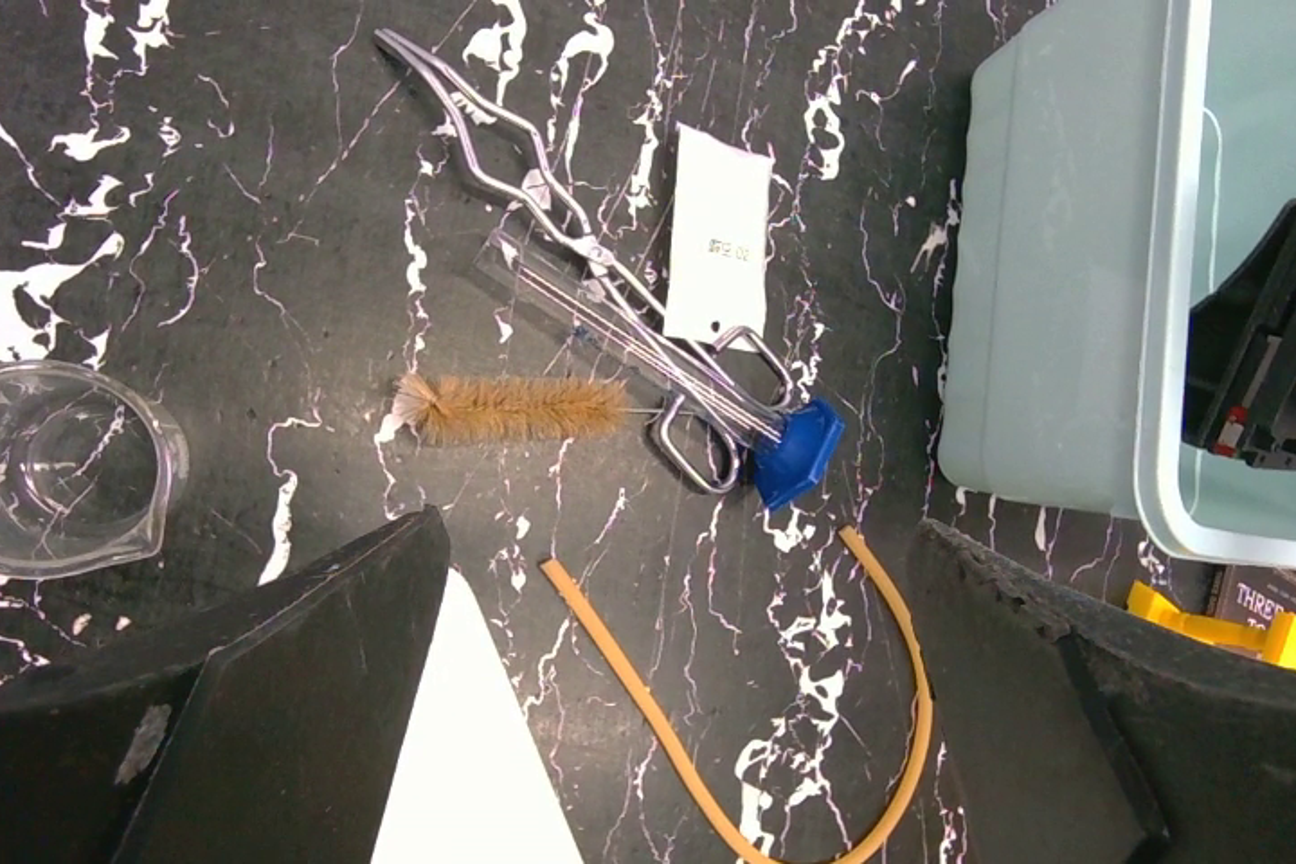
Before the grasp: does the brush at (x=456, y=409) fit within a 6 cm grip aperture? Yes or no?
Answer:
Yes
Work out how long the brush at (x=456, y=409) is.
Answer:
9.2 cm
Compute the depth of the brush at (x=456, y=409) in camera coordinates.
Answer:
29.1 cm
